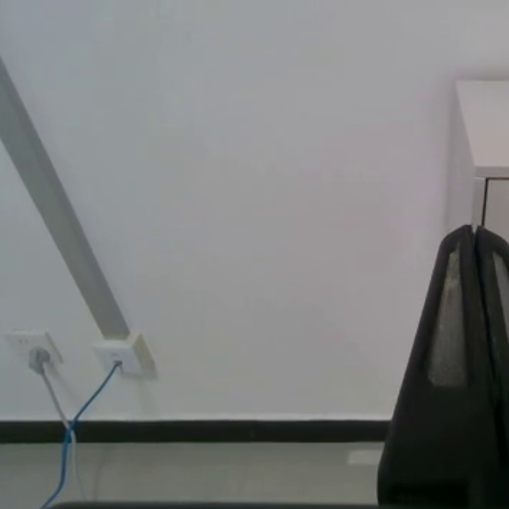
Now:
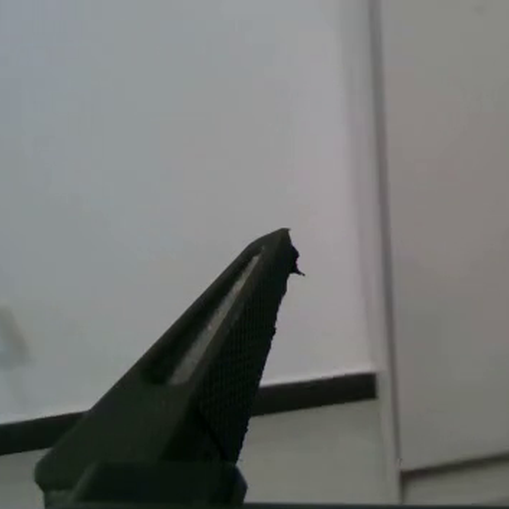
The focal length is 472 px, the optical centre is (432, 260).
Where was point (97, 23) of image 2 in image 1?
[238, 131]
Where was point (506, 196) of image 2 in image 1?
out of view
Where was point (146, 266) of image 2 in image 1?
[255, 318]
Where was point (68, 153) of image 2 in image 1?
[203, 229]
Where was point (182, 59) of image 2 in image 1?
[305, 161]
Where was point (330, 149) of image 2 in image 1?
[426, 239]
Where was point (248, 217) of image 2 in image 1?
[346, 288]
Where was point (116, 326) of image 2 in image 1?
[225, 360]
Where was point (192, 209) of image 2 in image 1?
[299, 278]
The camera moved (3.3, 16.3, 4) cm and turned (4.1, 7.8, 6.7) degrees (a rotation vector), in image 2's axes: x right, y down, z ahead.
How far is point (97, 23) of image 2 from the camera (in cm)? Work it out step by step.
In image 1: (238, 131)
Lens distortion: small
Without the rotation = (238, 131) rotated by (-4.1, -7.8, -6.7) degrees = (149, 187)
Parallax in y = 187 - 23 = 164 px
Pixels from centre = 187 - 260 = -73 px
Depth = (focal length × move down - pixels from centre × move ahead) / parallax = (472 × 16.3 - (-73) × 4) / 164 = (7693.6 - (-292)) / 164 = 7985.6 / 164 = 48.7 cm
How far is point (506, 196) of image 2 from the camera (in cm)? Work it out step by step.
In image 1: out of view, so can't triangulate
Estimated depth ≈ 41.0 cm
